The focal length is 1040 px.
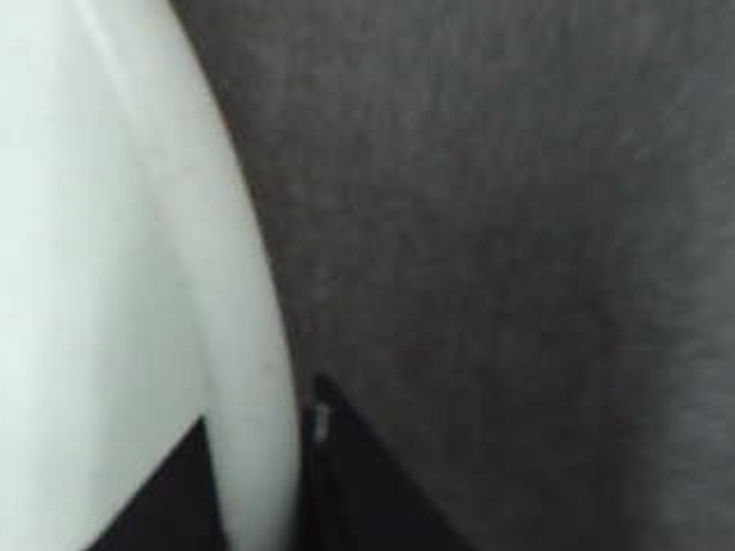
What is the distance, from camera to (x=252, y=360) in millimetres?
91

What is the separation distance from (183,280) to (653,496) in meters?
0.095

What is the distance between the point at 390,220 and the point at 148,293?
50 mm

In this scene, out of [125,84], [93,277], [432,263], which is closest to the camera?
[125,84]

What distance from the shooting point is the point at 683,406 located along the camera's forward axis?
15.6 cm

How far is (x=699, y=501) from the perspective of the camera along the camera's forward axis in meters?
0.156

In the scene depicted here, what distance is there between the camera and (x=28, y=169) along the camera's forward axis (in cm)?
14.5

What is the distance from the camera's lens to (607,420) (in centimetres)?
16.1

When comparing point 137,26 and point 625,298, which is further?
point 625,298

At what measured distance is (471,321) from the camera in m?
0.168

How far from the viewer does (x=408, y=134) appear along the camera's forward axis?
170 mm

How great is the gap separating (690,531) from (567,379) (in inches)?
1.02

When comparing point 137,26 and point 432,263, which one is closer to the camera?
point 137,26

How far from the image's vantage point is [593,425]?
16.2cm

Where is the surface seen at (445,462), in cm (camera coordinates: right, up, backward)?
(1.2, -2.9, -17.3)

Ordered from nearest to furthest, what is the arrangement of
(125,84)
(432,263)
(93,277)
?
(125,84)
(93,277)
(432,263)

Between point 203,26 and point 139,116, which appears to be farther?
point 203,26

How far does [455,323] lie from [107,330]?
56 mm

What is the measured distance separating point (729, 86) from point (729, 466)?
0.053 meters

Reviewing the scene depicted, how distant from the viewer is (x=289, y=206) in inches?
7.09

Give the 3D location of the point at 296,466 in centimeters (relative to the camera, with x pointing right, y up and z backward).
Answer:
(-0.7, -1.8, -10.0)

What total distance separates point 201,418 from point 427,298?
0.211ft

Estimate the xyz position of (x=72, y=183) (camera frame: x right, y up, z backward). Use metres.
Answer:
(-0.040, 0.012, -0.139)
